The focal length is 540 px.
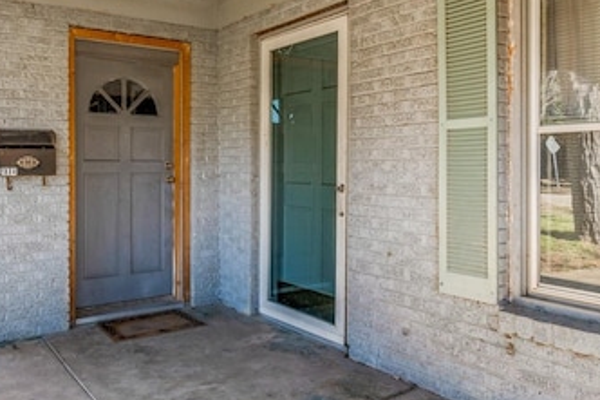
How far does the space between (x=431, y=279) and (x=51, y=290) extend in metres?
2.82

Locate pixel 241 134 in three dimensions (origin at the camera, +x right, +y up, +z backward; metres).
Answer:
(-0.55, 0.58, -4.80)

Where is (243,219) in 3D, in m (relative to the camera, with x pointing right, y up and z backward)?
(-0.53, -0.18, -4.82)

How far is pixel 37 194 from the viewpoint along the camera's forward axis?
398 cm

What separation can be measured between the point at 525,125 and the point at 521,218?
1.58 ft

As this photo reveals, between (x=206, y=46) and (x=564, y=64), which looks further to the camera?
(x=206, y=46)

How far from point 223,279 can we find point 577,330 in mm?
3073

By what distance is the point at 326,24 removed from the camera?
4.09 m

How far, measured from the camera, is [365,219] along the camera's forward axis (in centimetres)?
375

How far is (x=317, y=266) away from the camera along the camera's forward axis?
14.3 feet

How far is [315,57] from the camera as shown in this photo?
4.26 m

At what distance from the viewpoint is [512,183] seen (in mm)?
3082

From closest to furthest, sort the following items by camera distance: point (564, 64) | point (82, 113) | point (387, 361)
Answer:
point (564, 64), point (387, 361), point (82, 113)

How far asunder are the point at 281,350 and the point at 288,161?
60.1 inches

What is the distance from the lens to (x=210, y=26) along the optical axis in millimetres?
5007

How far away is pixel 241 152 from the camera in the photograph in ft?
15.8

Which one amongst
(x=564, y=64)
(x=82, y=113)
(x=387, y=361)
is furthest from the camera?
(x=82, y=113)

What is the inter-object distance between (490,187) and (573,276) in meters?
0.57

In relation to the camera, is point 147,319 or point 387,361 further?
point 147,319

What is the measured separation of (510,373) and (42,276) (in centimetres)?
325

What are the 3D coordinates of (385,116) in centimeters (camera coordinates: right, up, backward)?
(52, 53, -360)

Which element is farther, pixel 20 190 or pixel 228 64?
pixel 228 64

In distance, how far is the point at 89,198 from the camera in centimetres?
452
